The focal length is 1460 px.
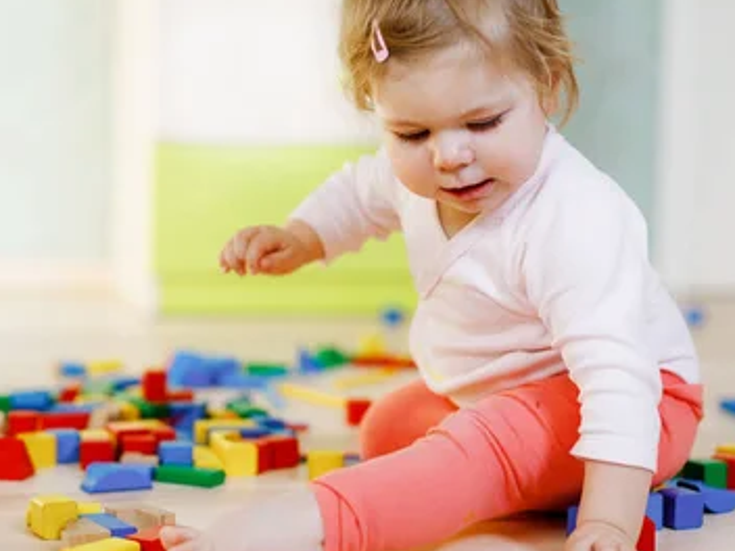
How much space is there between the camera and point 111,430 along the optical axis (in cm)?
145

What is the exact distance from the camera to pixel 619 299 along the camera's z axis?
1.12 m

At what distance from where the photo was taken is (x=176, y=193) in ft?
8.42

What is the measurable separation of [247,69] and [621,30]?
39.5 inches

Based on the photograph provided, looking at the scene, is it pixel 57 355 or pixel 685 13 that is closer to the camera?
pixel 57 355

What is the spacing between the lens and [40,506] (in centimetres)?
112

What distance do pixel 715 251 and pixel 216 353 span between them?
56.1 inches

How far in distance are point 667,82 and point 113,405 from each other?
1880 mm

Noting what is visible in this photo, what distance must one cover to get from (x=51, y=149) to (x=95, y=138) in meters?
0.09

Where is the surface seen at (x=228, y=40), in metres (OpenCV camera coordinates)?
(-0.24, -0.41, 2.57)

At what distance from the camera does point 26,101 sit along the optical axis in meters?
3.08

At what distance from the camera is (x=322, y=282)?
2695 mm

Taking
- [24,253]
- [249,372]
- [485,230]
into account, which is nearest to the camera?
[485,230]

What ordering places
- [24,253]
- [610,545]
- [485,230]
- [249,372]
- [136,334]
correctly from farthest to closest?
[24,253], [136,334], [249,372], [485,230], [610,545]

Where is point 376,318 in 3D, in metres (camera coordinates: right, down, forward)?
(0.02, 0.08, 2.65)

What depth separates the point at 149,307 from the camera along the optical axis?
2632mm

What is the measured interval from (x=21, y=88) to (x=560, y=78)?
211 cm

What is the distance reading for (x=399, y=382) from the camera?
1.96 meters

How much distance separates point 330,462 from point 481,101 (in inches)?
16.5

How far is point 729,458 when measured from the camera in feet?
4.56

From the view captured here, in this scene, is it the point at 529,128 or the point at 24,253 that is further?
the point at 24,253

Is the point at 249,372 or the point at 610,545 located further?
the point at 249,372

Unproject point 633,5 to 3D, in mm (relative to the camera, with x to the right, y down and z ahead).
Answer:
(583, -592, 3184)
